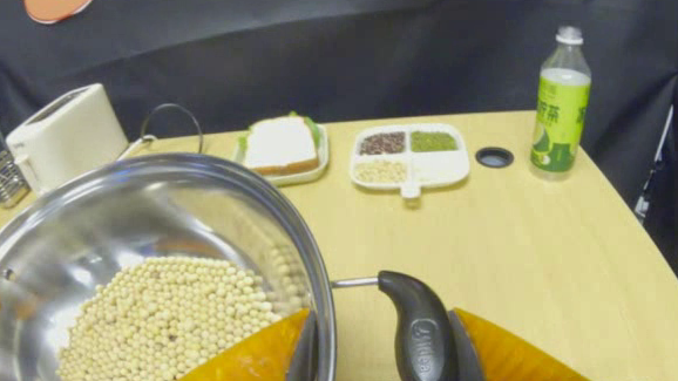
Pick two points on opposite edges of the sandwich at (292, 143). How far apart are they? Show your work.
Physical size ≈ 12.6 cm
Opposite edges: (240, 154), (322, 138)
Apparent size = sqrt((322 - 240)^2 + (154 - 138)^2) = 84 px
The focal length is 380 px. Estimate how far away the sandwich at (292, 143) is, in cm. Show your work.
Depth = focal length * physical size / apparent size = 380 * 12.6 / 84 = 57.0 cm
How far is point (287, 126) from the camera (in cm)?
58.9
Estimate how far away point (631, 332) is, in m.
0.251
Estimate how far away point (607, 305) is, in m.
0.284
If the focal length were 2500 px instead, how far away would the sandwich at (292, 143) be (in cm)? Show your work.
Depth = focal length * physical size / apparent size = 2500 * 12.6 / 84 = 375.0 cm
